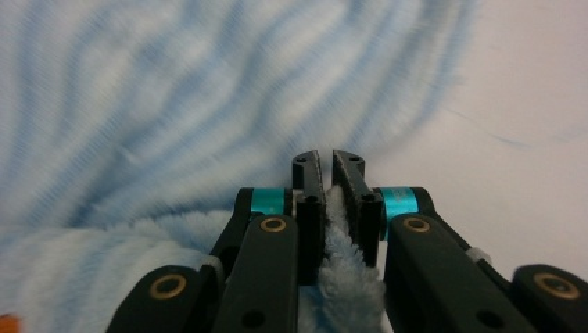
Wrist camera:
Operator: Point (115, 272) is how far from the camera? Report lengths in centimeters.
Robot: It's about 8.5 cm away.
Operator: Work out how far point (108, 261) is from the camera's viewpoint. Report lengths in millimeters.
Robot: Approximately 87 mm.
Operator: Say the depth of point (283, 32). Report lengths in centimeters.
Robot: Roughly 14.7 cm.
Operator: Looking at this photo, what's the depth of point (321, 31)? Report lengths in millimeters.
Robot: The camera is 148 mm from point (321, 31).
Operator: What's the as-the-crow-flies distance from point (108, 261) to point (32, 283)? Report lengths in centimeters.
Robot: Close to 2.1 cm.
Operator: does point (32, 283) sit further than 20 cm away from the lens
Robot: No.
